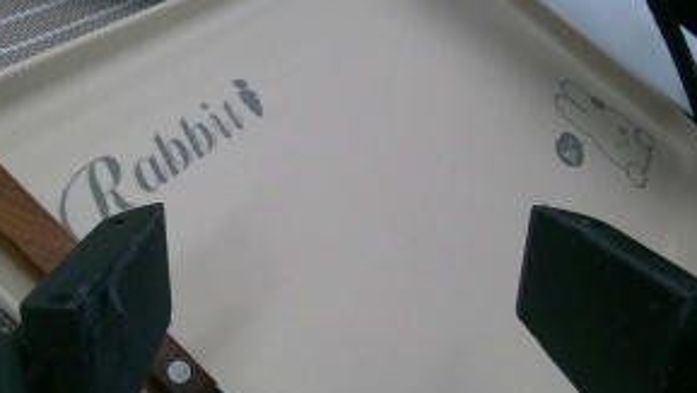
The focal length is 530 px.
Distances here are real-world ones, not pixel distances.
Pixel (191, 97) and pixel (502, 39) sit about 230 mm from each other.
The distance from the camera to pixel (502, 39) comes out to 357 mm.
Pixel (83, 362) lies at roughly 62 mm from the camera.
